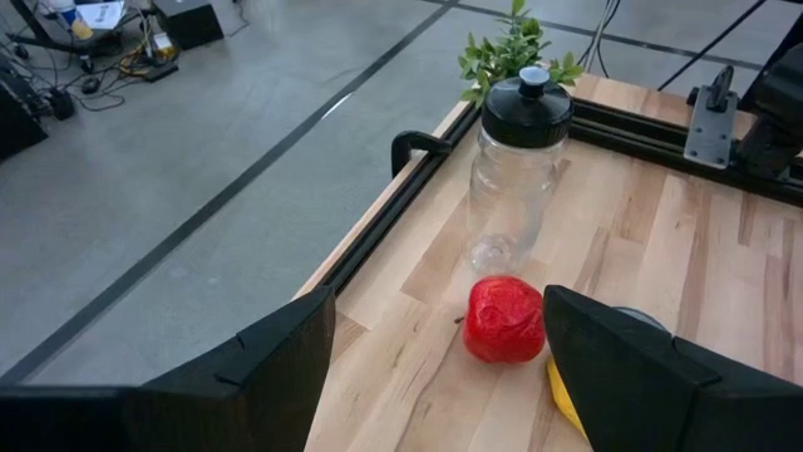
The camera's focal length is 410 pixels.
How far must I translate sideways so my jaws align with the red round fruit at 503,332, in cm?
right by 7.1
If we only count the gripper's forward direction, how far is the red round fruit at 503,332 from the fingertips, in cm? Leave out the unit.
19.2
